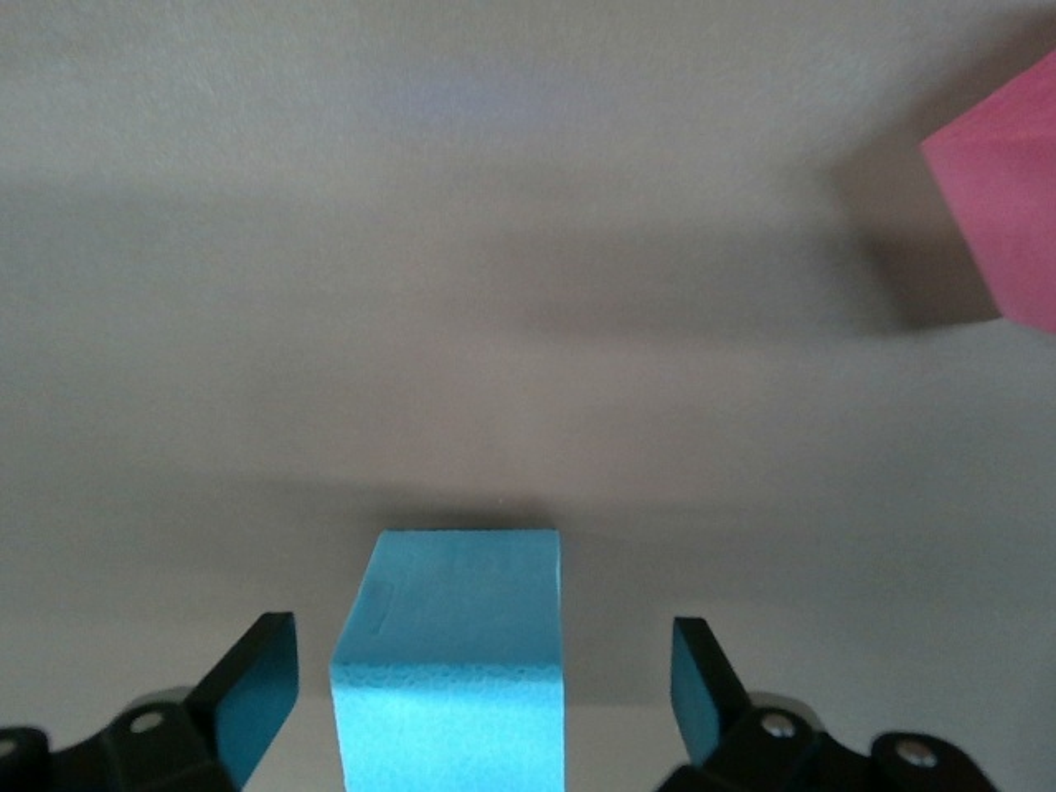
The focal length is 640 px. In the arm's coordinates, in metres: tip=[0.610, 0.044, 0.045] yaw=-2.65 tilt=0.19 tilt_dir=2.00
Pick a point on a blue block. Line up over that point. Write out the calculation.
Blue block: at (454, 660)
Spot straight below the gripper: (490, 631)
Offset right in the image ≈ -0.008 m
Offset up in the image ≈ 0.000 m
Image right, in the arm's axes = (cos(yaw), sin(yaw)) = (cos(-2.65), sin(-2.65)) = (-0.882, -0.472)
Image up, in the arm's axes = (-sin(yaw), cos(yaw)) = (0.472, -0.882)
Move = offset right × image right + offset up × image up = -0.008 × (-0.882, -0.472) + 0.000 × (0.472, -0.882) = (0.007, 0.004) m
New position = tip + move = (0.610, 0.044) + (0.007, 0.004) = (0.617, 0.048) m
Length of the move = √(0.007² + 0.004²) = 0.008 m
Lined up before the move (within 0.02 m)? 0.008 < 0.02, so yes
